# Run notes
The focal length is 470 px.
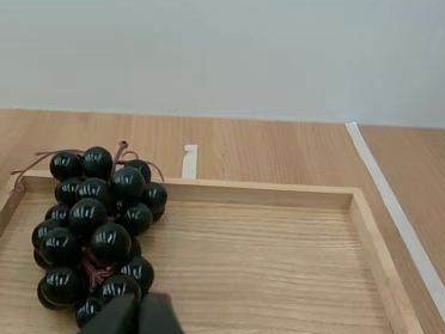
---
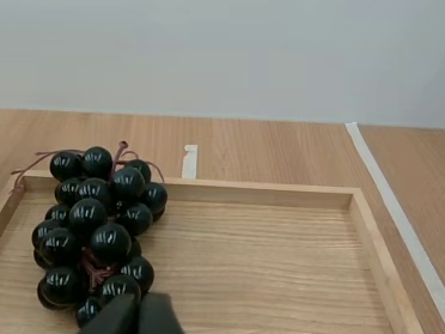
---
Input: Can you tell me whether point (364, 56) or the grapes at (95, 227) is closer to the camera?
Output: The grapes at (95, 227)
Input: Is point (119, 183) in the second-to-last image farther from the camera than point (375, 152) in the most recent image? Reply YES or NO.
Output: NO
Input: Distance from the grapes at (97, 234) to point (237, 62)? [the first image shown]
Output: 0.269 metres
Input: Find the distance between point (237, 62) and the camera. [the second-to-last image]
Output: 0.456 metres
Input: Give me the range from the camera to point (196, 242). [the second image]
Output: 0.312 metres
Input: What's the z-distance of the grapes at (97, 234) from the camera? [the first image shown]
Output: 0.237 metres
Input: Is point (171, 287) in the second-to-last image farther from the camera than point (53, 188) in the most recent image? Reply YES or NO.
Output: NO
